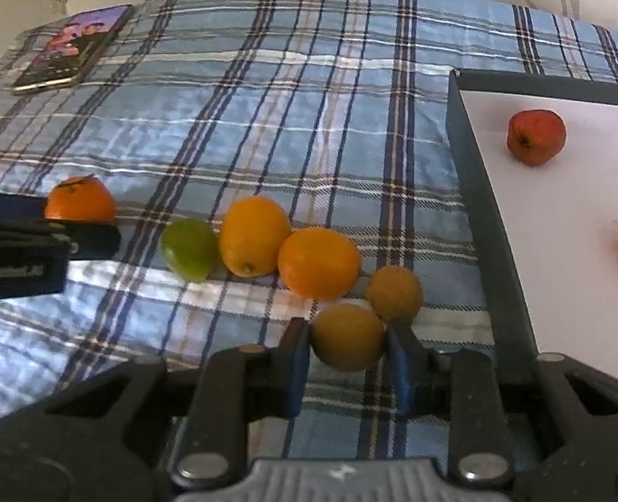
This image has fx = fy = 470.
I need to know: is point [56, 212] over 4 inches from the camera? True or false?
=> true
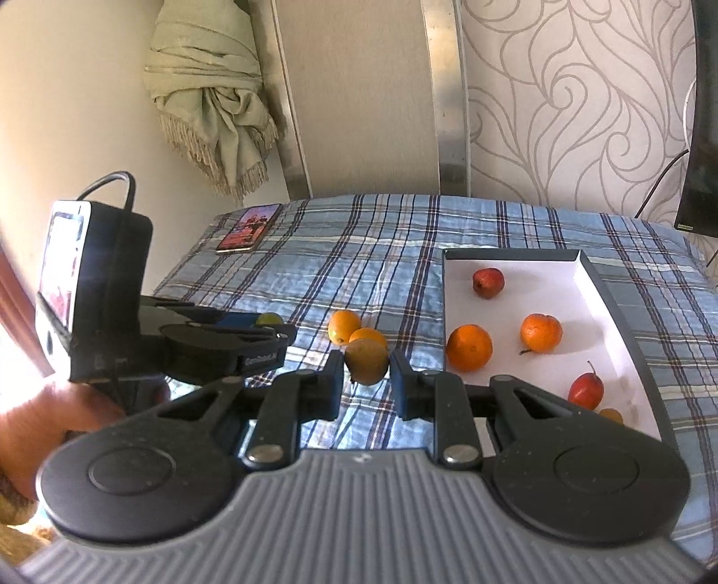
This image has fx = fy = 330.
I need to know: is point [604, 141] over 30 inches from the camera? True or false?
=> false
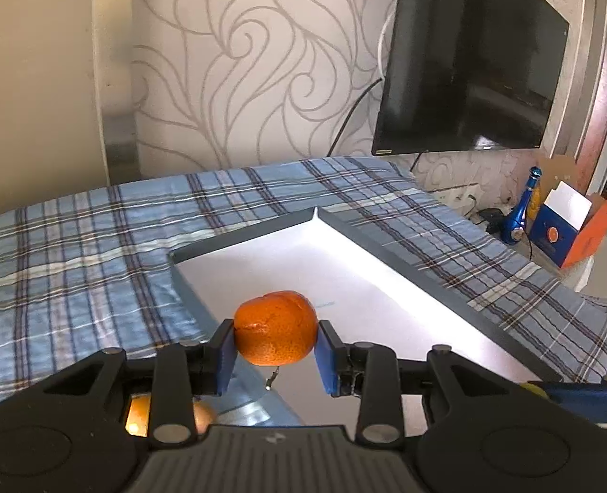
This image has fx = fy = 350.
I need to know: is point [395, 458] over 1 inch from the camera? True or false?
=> true
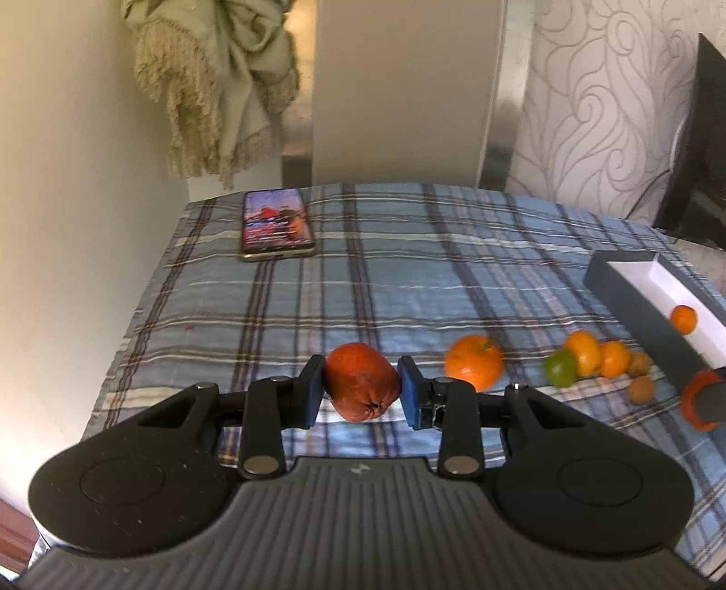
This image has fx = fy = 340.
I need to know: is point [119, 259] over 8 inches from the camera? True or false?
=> true
